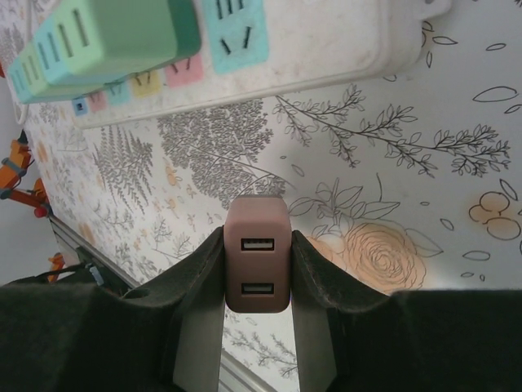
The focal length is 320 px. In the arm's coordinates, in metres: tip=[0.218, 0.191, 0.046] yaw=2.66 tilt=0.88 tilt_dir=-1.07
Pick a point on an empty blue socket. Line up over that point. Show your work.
Empty blue socket: at (236, 28)
Spot straight below the gripper: (306, 211)
Error right in the image ≈ -0.015 m
Error up in the image ≈ 0.086 m
Image right, in the arm's axes = (cos(yaw), sin(yaw)) = (cos(2.66), sin(2.66)) = (-0.886, 0.463)
Image up, in the arm's axes = (-sin(yaw), cos(yaw)) = (-0.463, -0.886)
Move = error right · image right + error up · image up = -0.015 · (-0.886, 0.463) + 0.086 · (-0.463, -0.886) = (-0.027, -0.083) m
Goal = tip + move = (0.218, 0.191) + (-0.027, -0.083) = (0.191, 0.108) m
Length of the move = √((-0.027)² + (-0.083)²) = 0.087 m
Lined up to begin with (within 0.02 m)? 0.087 ≥ 0.02, so no
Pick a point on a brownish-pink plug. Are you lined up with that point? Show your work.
Brownish-pink plug: at (256, 262)
Spot straight below the gripper: (306, 211)
Error right in the image ≈ 0.019 m (measured in the arm's xy plane; from this camera angle, the point appears left of the landing spot)
Error up in the image ≈ 0.004 m
Image right, in the arm's axes = (cos(yaw), sin(yaw)) = (cos(2.66), sin(2.66)) = (-0.886, 0.463)
Image up, in the arm's axes = (-sin(yaw), cos(yaw)) = (-0.463, -0.886)
Move = error right · image right + error up · image up = 0.019 · (-0.886, 0.463) + 0.004 · (-0.463, -0.886) = (-0.019, 0.005) m
Goal = tip + move = (0.218, 0.191) + (-0.019, 0.005) = (0.199, 0.196) m
Length of the move = √((-0.019)² + 0.005²) = 0.01965 m
Lined up (within 0.02 m)? 0.01965 < 0.02, so yes
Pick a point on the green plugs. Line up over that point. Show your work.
Green plugs: at (114, 33)
Spot straight below the gripper: (306, 211)
Error right in the image ≈ -0.036 m
Error up in the image ≈ 0.084 m
Image right, in the arm's axes = (cos(yaw), sin(yaw)) = (cos(2.66), sin(2.66)) = (-0.886, 0.463)
Image up, in the arm's axes = (-sin(yaw), cos(yaw)) = (-0.463, -0.886)
Move = error right · image right + error up · image up = -0.036 · (-0.886, 0.463) + 0.084 · (-0.463, -0.886) = (-0.007, -0.091) m
Goal = tip + move = (0.218, 0.191) + (-0.007, -0.091) = (0.211, 0.100) m
Length of the move = √((-0.007)² + (-0.091)²) = 0.091 m
Lined up to begin with (within 0.02 m)? 0.091 ≥ 0.02, so no
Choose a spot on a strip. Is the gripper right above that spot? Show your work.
Strip: at (326, 41)
Spot straight below the gripper: (306, 211)
Error right in the image ≈ 0.026 m
Error up in the image ≈ 0.081 m
Image right, in the arm's axes = (cos(yaw), sin(yaw)) = (cos(2.66), sin(2.66)) = (-0.886, 0.463)
Image up, in the arm's axes = (-sin(yaw), cos(yaw)) = (-0.463, -0.886)
Move = error right · image right + error up · image up = 0.026 · (-0.886, 0.463) + 0.081 · (-0.463, -0.886) = (-0.061, -0.060) m
Goal = tip + move = (0.218, 0.191) + (-0.061, -0.060) = (0.157, 0.131) m
Length of the move = √((-0.061)² + (-0.060)²) = 0.086 m
Lined up (within 0.02 m)? 0.086 ≥ 0.02, so no
